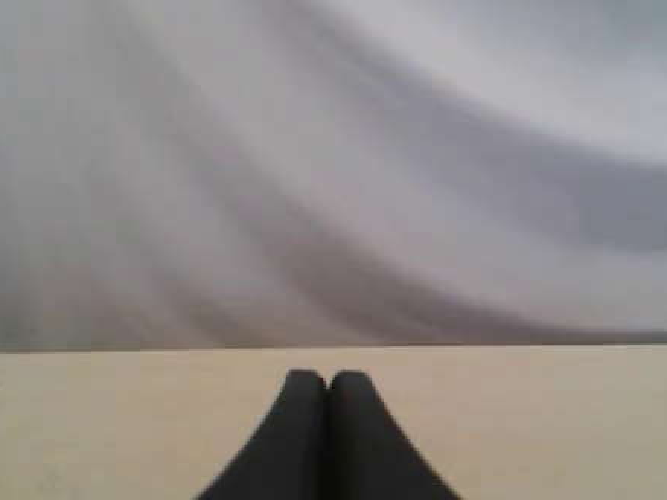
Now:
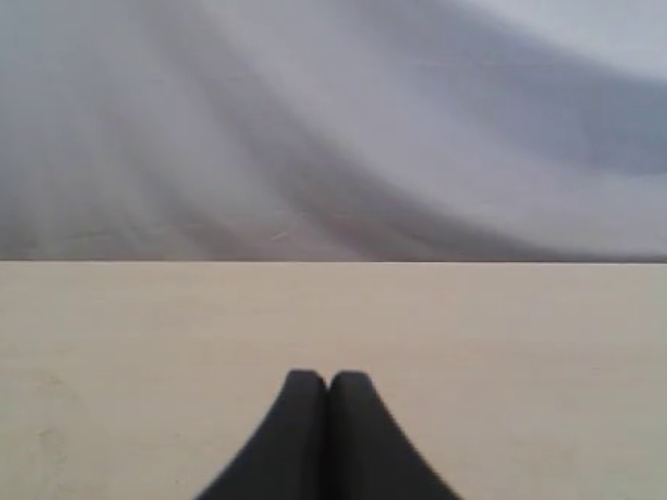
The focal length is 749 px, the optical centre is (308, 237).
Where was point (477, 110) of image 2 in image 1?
[472, 192]
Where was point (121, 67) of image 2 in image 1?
[124, 158]
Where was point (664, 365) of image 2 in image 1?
out of view
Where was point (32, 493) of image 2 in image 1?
out of view
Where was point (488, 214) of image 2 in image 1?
[487, 293]
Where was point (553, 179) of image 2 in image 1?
[550, 257]
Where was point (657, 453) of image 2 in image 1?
out of view
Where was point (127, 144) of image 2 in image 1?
[129, 231]
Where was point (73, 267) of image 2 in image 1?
[75, 357]
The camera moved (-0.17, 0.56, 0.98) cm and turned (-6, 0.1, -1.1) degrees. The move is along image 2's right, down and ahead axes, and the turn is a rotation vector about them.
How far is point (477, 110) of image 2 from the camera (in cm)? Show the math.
In image 1: (472, 192)
Lens distortion: small
With the camera's turn undone = (472, 192) rotated by (6, -0.1, 1.1) degrees = (474, 116)
Disparity in y = 116 − 110 = 6 px, too small to triangulate
Estimated depth ≈ 102.0 cm
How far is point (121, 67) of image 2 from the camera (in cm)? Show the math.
In image 1: (124, 158)
Lens distortion: small
With the camera's turn undone = (124, 158) rotated by (6, -0.1, 1.1) degrees = (122, 74)
Disparity in y = 74 − 67 = 7 px, too small to triangulate
Estimated depth ≈ 100.2 cm
